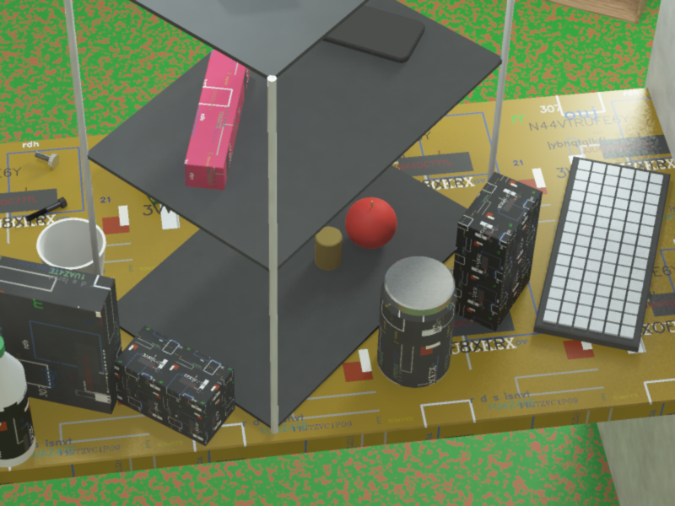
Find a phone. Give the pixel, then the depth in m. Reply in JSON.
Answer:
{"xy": [379, 34], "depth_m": 2.336}

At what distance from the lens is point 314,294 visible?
8.036ft

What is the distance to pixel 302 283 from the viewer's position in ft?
8.073

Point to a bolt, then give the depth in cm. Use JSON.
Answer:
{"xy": [50, 159], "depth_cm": 257.8}

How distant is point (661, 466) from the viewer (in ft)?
9.285

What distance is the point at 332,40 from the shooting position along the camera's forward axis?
233.0 centimetres

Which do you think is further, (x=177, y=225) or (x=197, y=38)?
(x=177, y=225)

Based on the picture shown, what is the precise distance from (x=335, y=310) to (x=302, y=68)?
1.039ft

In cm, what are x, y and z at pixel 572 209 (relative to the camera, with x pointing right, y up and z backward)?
(30.3, 5.6, -253.8)

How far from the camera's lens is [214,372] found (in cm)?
227.4

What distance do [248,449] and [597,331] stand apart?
0.455m

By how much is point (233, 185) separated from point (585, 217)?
21.97 inches

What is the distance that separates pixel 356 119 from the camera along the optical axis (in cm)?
225.3

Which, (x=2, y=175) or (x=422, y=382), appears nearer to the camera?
(x=422, y=382)

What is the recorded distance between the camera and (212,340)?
239.8cm

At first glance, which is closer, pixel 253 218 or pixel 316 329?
pixel 253 218

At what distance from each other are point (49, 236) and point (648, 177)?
785mm

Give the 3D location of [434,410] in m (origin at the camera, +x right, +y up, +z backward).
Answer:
(0.116, -0.187, -2.342)

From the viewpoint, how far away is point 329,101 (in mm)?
2271
